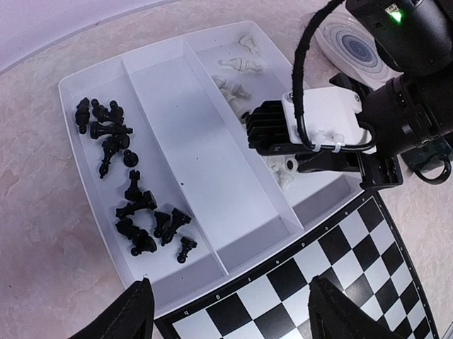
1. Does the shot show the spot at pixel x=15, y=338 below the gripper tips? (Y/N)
Y
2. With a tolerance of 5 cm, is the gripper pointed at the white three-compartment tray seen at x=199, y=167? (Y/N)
Y
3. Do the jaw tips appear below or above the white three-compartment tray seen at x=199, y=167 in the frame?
below
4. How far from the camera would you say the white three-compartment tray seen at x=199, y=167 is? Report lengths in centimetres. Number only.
25.6
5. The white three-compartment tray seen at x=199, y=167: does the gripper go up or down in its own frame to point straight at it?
down
